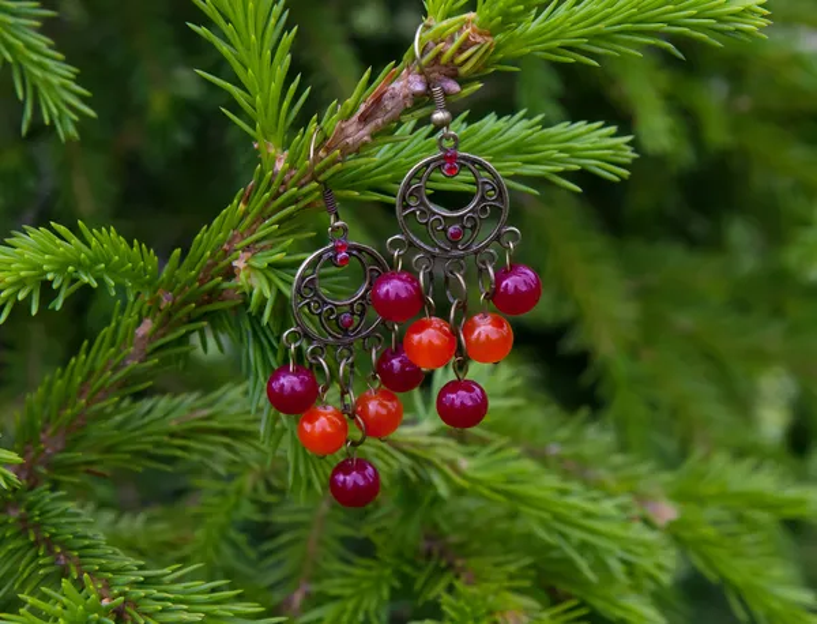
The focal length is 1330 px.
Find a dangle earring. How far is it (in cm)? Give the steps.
Pixel: (451, 259)
Edges: (424, 25), (456, 425)
Apparent size = √((456 − 424)² + (425 − 25)²) = 401 px
Actual size ≈ 8.0 cm
Depth = focal length × actual size / apparent size = 1330 × 8.0 / 401 = 26.5 cm
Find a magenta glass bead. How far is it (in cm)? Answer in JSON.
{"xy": [516, 289], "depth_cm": 26.1}
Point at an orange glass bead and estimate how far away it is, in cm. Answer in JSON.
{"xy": [429, 342], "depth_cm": 25.8}
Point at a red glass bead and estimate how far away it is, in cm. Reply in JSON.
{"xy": [354, 482], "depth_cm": 26.4}
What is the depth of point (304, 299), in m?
0.258
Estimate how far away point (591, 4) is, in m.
0.250
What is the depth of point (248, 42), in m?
0.251
